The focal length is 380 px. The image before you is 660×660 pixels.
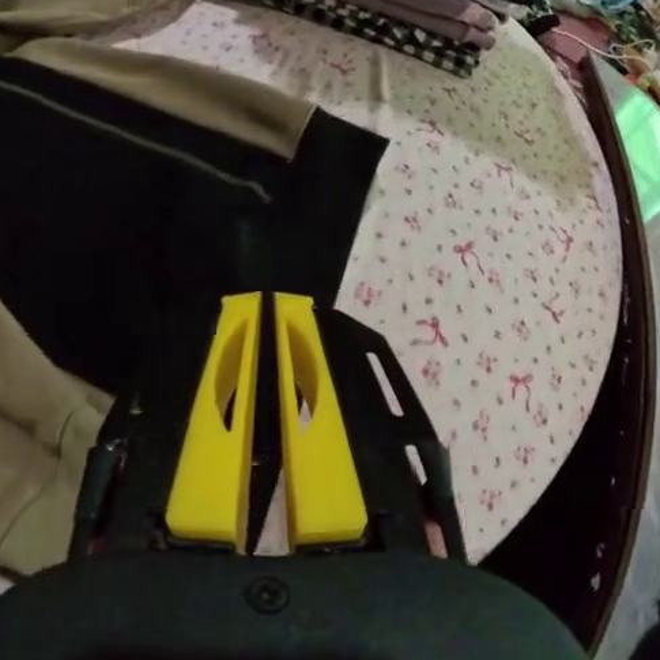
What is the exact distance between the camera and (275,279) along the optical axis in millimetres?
291

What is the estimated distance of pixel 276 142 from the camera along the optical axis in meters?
0.32

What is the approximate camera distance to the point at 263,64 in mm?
379

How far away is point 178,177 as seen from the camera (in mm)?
295

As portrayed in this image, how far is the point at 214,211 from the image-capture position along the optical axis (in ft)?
0.97

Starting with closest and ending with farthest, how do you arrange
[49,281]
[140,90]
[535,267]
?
1. [49,281]
2. [140,90]
3. [535,267]

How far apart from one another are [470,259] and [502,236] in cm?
6.1

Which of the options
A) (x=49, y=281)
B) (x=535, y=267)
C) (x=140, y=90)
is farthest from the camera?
(x=535, y=267)

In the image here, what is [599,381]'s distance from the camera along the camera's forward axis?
37.3 cm

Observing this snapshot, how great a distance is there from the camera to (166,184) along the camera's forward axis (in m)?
0.29

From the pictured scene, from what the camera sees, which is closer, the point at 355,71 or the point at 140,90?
the point at 140,90

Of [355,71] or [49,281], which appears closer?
[49,281]

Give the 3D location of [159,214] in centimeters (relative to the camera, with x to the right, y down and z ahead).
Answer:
(-13.9, -9.5, 28.3)

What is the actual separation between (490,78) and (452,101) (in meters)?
0.13

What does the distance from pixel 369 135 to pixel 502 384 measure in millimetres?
255

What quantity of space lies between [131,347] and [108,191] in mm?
144

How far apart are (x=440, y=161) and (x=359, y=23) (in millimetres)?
245

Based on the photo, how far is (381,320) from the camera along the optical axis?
320 mm

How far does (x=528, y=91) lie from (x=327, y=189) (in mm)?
465

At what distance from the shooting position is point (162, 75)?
1.029 ft

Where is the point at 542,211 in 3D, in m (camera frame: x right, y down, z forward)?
(0.263, -0.136, 0.420)

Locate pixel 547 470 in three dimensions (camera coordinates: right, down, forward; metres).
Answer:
(0.210, 0.133, 0.327)
